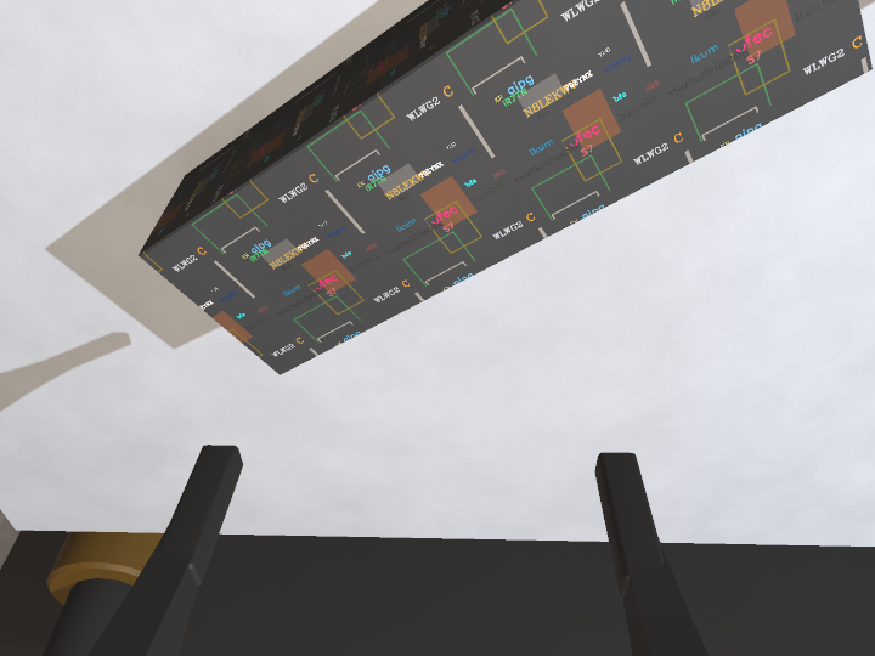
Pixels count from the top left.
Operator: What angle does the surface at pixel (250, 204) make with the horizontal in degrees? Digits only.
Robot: 0
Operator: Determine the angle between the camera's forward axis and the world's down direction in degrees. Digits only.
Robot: 42
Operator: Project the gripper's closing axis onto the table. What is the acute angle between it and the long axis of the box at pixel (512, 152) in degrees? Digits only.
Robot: 33
